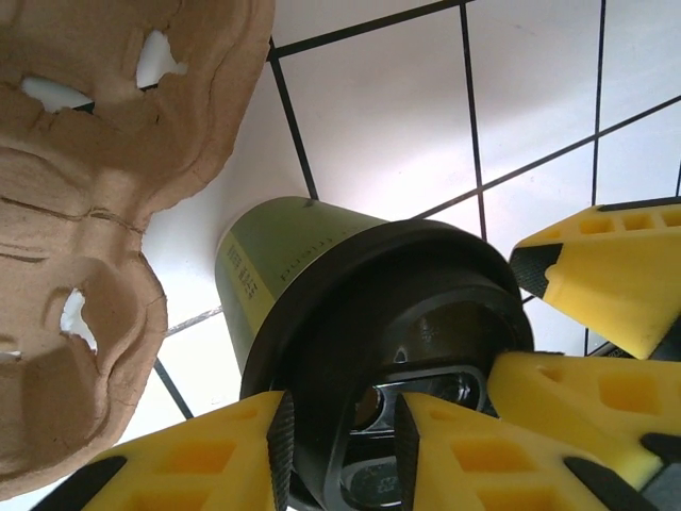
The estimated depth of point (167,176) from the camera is 14 centimetres.
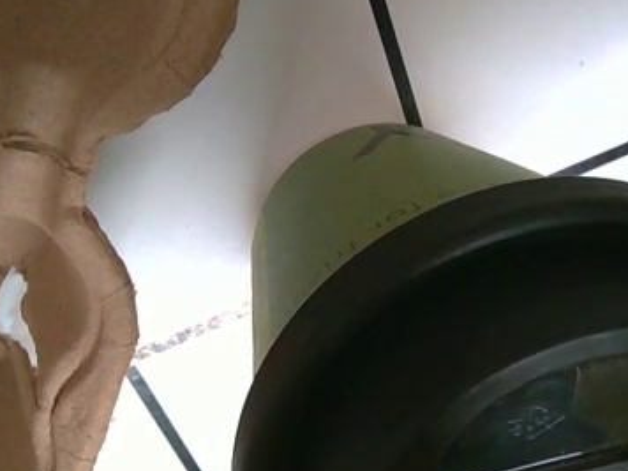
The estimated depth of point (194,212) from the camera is 19 centimetres.
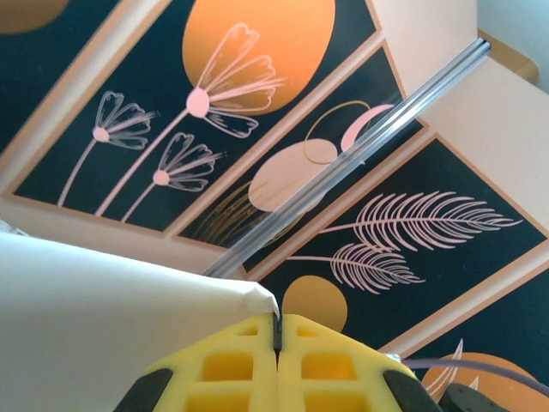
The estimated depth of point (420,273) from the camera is 75 centimetres.
